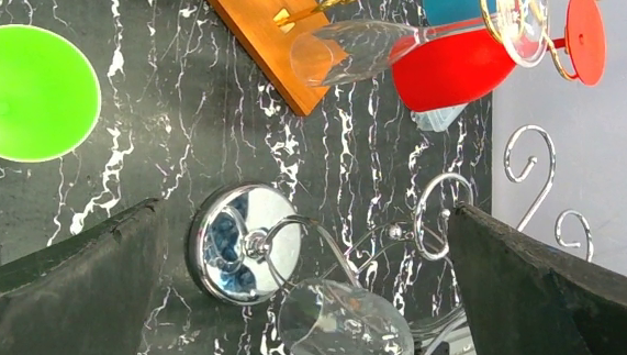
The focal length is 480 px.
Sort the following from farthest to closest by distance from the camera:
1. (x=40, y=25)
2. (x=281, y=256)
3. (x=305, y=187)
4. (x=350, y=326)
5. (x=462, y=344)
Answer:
(x=462, y=344), (x=305, y=187), (x=281, y=256), (x=40, y=25), (x=350, y=326)

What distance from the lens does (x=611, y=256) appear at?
79.5 centimetres

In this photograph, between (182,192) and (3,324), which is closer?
(3,324)

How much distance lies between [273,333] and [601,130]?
25.22 inches

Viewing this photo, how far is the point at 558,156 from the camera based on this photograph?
862 mm

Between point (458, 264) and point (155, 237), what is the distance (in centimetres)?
8.9

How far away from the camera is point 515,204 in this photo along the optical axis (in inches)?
36.33

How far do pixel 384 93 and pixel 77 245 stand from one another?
2.169 feet

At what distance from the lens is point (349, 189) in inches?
27.03

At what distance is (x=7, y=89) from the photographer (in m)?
0.310

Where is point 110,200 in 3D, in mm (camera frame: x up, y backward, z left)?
(-23, -475, 203)

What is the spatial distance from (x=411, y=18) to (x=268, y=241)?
17.58 inches

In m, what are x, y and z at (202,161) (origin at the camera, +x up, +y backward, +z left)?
(0.019, -0.537, 0.125)

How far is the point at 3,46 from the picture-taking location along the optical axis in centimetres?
28.5

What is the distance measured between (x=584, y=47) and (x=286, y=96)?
0.337 meters

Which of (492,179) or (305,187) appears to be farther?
(492,179)

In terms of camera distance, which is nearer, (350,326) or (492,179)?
(350,326)

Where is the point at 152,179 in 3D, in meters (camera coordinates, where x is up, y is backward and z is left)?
(-0.002, -0.501, 0.170)

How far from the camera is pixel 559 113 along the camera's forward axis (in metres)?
0.860

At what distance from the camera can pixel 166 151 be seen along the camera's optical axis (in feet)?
1.673

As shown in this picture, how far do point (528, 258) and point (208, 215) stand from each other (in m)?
0.460

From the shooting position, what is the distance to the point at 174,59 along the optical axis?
1.676 feet

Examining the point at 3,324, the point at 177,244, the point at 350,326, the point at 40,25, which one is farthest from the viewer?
the point at 177,244
